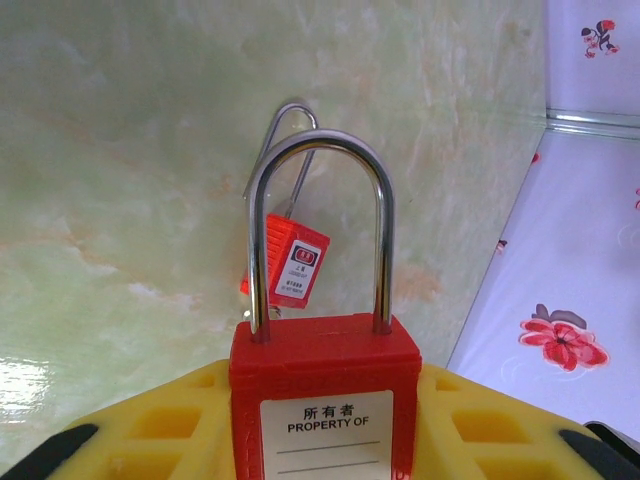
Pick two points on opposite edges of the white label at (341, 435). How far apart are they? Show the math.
Physical size ≈ 2.6 cm
Edges: (262, 435), (391, 435)
Size in the image = 391 - 262 = 129 px
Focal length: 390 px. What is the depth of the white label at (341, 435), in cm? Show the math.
Depth = focal length × physical size / size in the image = 390 × 2.6 / 129 = 7.9 cm
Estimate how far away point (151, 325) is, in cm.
17.6
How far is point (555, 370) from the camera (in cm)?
59.9
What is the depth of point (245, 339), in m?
0.082
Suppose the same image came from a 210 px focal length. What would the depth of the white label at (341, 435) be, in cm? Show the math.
Depth = focal length × physical size / size in the image = 210 × 2.6 / 129 = 4.2 cm
